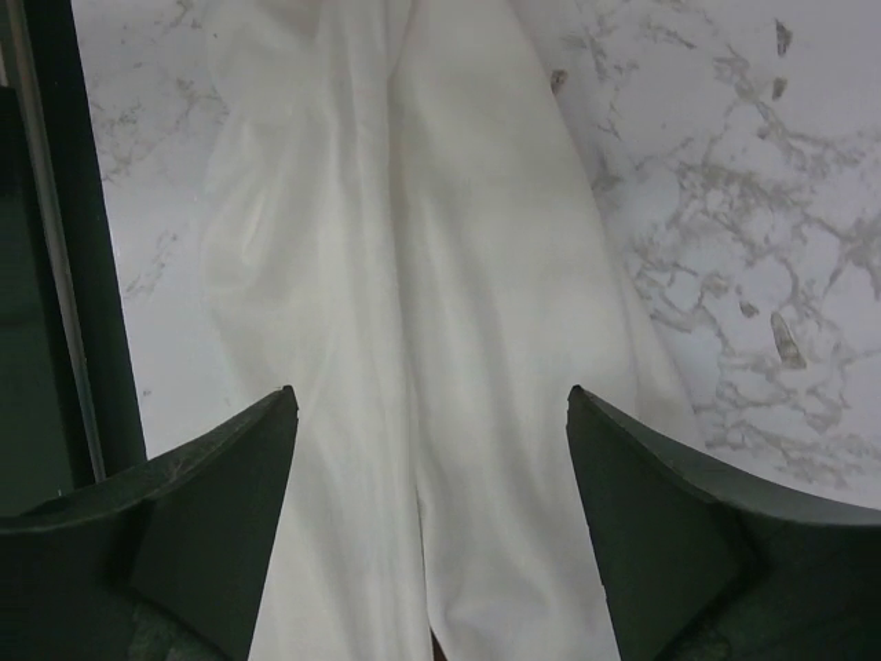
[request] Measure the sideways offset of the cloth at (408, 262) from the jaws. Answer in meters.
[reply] left by 0.011 m
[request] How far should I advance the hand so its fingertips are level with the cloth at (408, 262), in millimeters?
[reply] 100 mm
